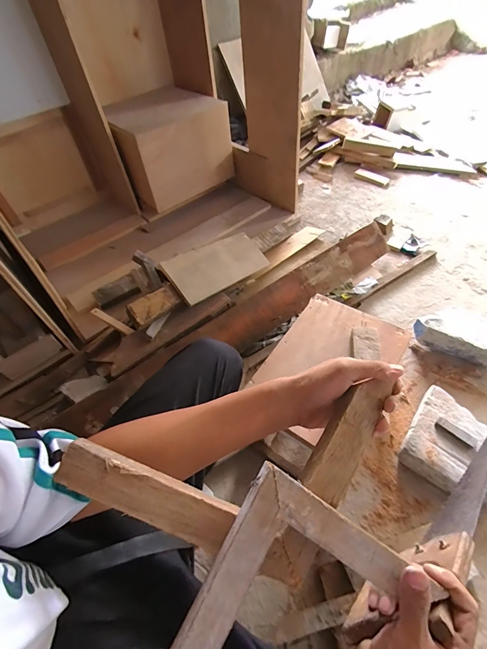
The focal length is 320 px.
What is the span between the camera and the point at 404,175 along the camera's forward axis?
1514 millimetres

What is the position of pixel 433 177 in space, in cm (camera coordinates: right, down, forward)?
(89.8, -69.3, 151.4)

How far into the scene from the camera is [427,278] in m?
1.078

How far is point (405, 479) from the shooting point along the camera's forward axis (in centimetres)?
72.0

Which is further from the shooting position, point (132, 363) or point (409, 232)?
point (409, 232)

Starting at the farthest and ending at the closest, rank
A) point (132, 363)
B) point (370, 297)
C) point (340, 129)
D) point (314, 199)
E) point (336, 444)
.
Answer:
point (340, 129) → point (314, 199) → point (370, 297) → point (132, 363) → point (336, 444)

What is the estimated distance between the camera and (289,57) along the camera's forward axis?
1016 millimetres

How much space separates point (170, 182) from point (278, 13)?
1.997 ft

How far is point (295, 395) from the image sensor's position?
0.351 m

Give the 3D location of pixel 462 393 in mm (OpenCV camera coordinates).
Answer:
(555, 174, 812)

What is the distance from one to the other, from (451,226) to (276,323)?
0.866 m

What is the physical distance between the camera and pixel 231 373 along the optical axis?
556 mm

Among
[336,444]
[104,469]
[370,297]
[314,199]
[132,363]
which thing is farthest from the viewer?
[314,199]

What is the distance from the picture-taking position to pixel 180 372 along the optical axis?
0.538 m

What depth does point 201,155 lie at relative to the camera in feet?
4.026

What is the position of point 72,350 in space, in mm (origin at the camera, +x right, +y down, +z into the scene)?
(-481, 74, 901)

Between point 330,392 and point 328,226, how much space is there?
113.4 cm

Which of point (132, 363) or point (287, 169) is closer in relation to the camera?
point (132, 363)

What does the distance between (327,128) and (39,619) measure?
6.872 feet

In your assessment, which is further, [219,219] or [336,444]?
[219,219]

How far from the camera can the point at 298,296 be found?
99.1 cm

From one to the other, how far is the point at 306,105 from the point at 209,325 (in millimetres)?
1557

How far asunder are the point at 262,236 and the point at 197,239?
263 mm
